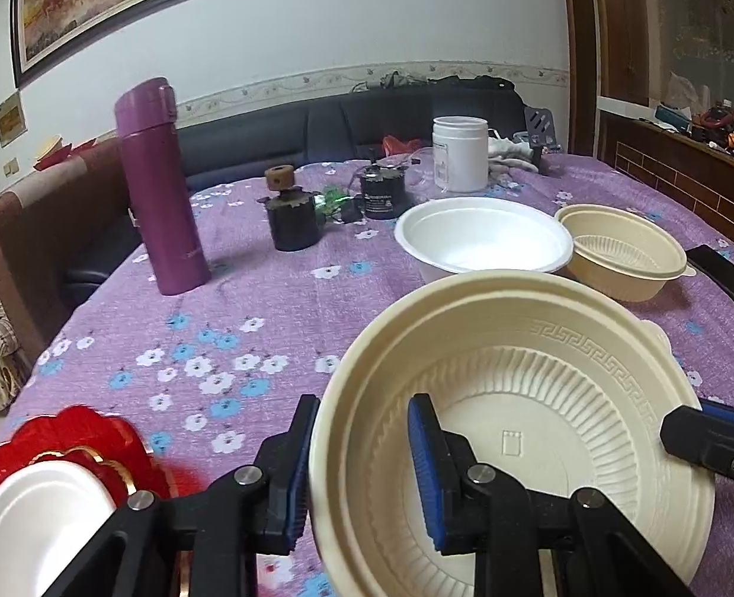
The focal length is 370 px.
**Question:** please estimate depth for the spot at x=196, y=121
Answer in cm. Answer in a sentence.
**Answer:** The spot at x=196, y=121 sits 150.8 cm from the camera.

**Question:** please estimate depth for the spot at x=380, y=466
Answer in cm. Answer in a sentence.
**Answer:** The spot at x=380, y=466 sits 11.5 cm from the camera.

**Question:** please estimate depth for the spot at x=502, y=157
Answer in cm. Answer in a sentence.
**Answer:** The spot at x=502, y=157 sits 58.1 cm from the camera.

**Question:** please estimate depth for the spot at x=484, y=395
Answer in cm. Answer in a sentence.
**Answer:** The spot at x=484, y=395 sits 14.8 cm from the camera.

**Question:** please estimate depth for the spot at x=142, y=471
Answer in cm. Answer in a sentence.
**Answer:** The spot at x=142, y=471 sits 14.5 cm from the camera.

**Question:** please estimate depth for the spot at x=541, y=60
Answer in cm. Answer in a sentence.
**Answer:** The spot at x=541, y=60 sits 144.7 cm from the camera.

